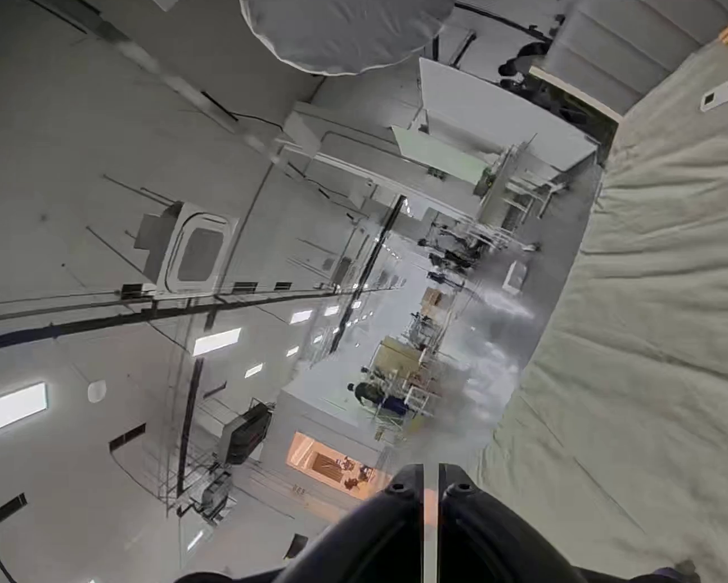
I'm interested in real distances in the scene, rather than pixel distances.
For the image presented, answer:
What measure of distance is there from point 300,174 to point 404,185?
228.5 cm

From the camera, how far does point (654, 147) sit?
0.533 metres

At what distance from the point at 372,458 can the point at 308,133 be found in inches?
259.99

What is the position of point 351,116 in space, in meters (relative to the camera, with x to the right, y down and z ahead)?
(-0.403, -3.652, 6.194)

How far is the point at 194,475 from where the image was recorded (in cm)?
605.0

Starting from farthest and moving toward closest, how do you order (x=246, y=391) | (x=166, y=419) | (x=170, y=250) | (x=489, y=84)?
(x=246, y=391), (x=166, y=419), (x=170, y=250), (x=489, y=84)

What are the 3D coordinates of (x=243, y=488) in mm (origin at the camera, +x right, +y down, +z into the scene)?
(-3233, 4685, 6691)

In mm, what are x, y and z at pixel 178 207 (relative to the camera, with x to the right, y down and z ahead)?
(-1905, -877, 2917)

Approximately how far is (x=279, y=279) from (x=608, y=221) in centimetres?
807.6

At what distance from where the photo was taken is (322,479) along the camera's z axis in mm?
6922

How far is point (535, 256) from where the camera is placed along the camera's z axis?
302.8cm

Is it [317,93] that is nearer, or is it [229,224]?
[229,224]

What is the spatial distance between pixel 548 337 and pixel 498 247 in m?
4.996

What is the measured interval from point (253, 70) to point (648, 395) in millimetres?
6232

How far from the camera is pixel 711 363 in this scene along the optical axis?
0.732ft

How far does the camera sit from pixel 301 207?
7.605 m

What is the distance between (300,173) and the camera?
6.720m

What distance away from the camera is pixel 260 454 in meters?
7.297

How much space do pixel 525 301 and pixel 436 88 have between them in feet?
7.394

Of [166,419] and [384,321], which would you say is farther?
[384,321]

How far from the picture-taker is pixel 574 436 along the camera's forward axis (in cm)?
46.0

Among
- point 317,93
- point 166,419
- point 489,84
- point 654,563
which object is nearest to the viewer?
point 654,563
